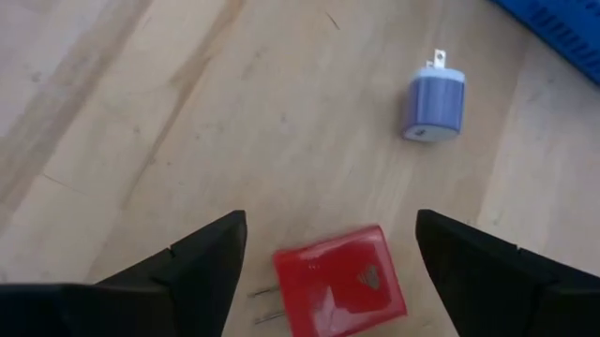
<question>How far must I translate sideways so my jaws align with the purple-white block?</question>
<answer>Roughly 5.9 cm right for the purple-white block.</answer>
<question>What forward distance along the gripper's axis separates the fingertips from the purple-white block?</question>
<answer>Looks like 6.7 cm.</answer>
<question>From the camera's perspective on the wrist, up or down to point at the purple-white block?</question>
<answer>Should be up.</answer>
